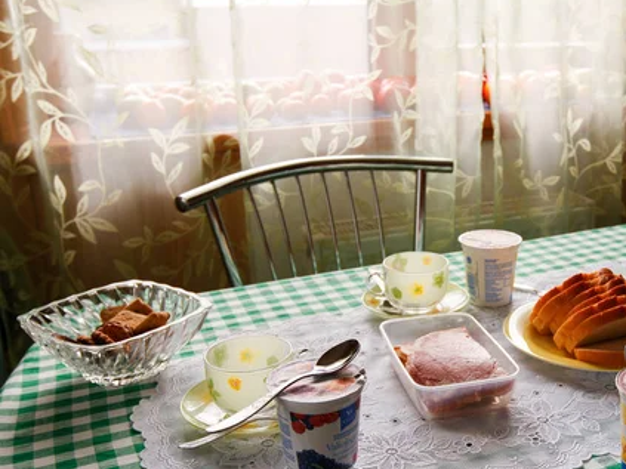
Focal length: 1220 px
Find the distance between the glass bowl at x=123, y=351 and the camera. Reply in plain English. The depth is 1163 millimetres.
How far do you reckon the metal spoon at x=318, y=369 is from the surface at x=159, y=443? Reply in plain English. 165 millimetres
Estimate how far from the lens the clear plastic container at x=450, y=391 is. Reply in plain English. About 1127 millimetres from the camera.
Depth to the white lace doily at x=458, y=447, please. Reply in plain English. 1093 millimetres or so.
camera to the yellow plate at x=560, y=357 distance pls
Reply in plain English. Depth: 1239 millimetres.
